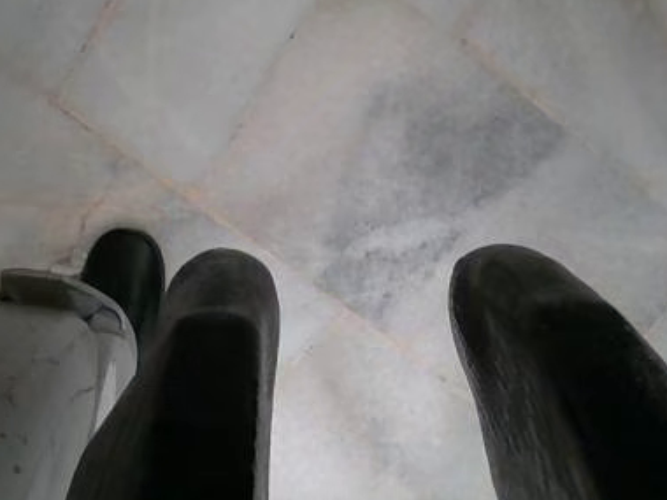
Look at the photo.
> Estimate the distance between the camera and the point at (x=657, y=214).
The point at (x=657, y=214) sits about 71.2 cm away.
> As seen in the photo, which lies farther from the camera: the point at (x=574, y=281) or the point at (x=415, y=450)?
My answer is the point at (x=415, y=450).
> Depth estimate for the point at (x=78, y=30), please.
It's 58.0 cm away.
> how far away is the point at (x=107, y=58) from the camera in this shot
Roughly 58.9 cm.
